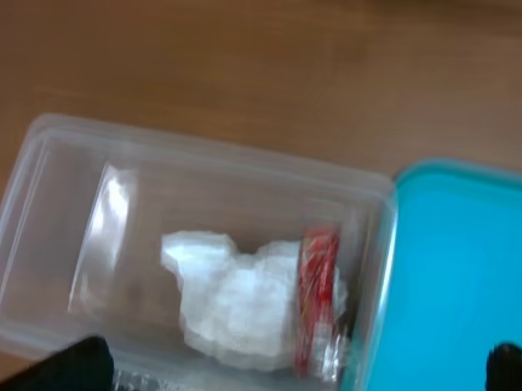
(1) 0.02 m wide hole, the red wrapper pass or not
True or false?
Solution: False.
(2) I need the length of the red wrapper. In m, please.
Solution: 0.134 m.
